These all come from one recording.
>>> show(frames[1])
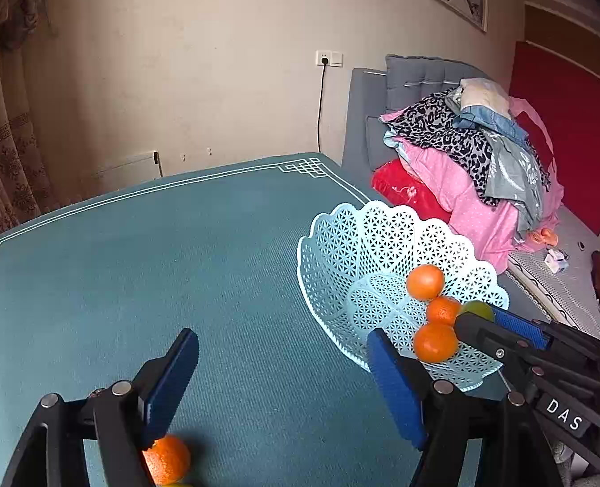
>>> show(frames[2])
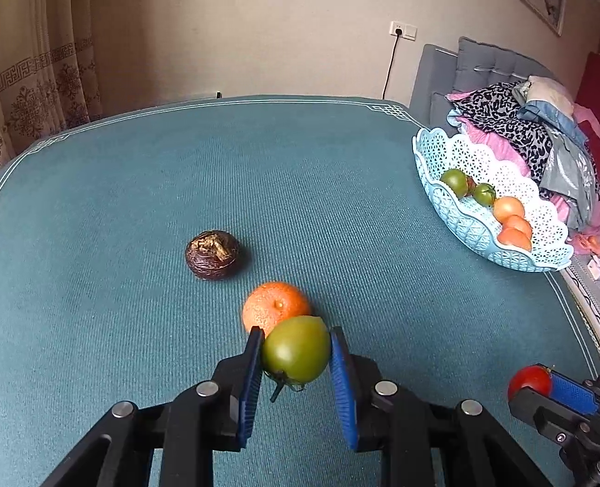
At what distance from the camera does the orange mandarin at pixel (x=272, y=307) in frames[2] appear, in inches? The estimated depth of the orange mandarin at pixel (x=272, y=307) in frames[2] from the camera is 6.1 inches.
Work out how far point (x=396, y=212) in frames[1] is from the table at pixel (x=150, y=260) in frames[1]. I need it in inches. In the real scene, point (x=396, y=212) in frames[1] and the table at pixel (x=150, y=260) in frames[1] are separated by 11.2 inches, point to point.
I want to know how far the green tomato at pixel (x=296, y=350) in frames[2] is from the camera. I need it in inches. The distance between the camera and the green tomato at pixel (x=296, y=350) in frames[2] comes out to 3.9 inches.
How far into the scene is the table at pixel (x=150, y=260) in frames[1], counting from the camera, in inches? The distance between the camera and the table at pixel (x=150, y=260) in frames[1] comes out to 10.9 inches.
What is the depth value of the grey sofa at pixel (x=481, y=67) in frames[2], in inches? The grey sofa at pixel (x=481, y=67) in frames[2] appears at a camera distance of 45.0 inches.
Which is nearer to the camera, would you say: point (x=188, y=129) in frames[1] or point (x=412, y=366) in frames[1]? In the comparison between point (x=188, y=129) in frames[1] and point (x=412, y=366) in frames[1], the closer to the camera is point (x=412, y=366) in frames[1].
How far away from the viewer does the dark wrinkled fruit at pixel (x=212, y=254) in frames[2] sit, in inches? Along the camera's viewing axis, the dark wrinkled fruit at pixel (x=212, y=254) in frames[2] is 7.2 inches out.
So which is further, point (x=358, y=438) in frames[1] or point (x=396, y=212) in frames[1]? Of point (x=358, y=438) in frames[1] and point (x=396, y=212) in frames[1], the one sitting further away is point (x=396, y=212) in frames[1].
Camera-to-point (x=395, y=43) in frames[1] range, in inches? Relative to the camera, point (x=395, y=43) in frames[1] sits at a depth of 53.4 inches.
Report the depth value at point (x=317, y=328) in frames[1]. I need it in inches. The depth of point (x=317, y=328) in frames[1] is 9.3 inches.
